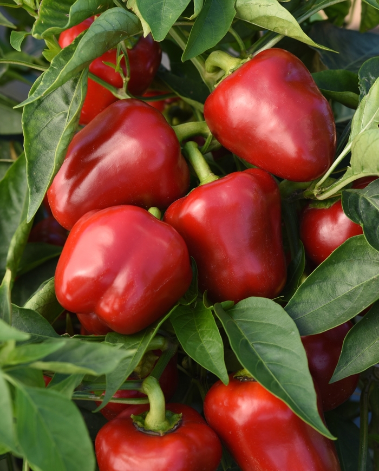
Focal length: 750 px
the bright red pepper @ (119,164) maximum length = 3.6 in
direct distance the pepper stem @ (155,405)–the green leaf @ (50,133) = 7.0 in
the bright red pepper @ (119,164) width estimate = 2.5 in
